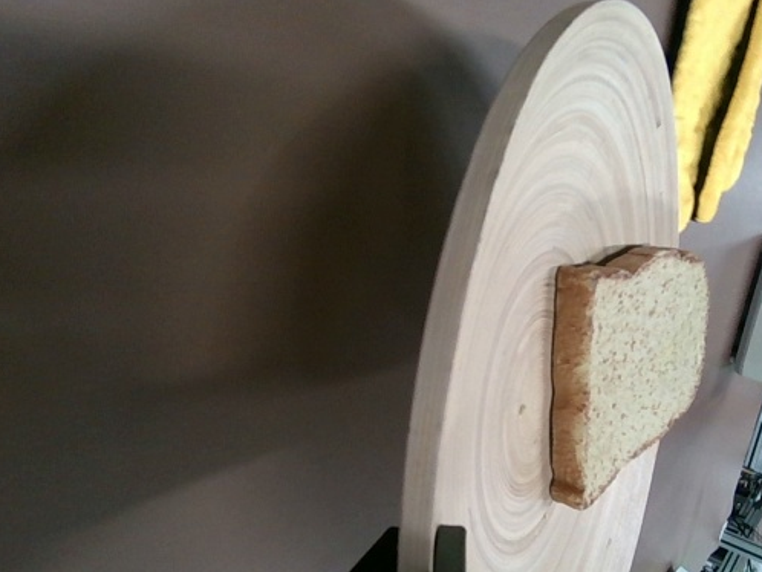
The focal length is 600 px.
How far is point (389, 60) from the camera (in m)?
0.221
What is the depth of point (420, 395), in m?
0.128
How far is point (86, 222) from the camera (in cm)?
15.3
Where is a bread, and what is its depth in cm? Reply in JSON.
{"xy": [631, 314], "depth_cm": 26.2}
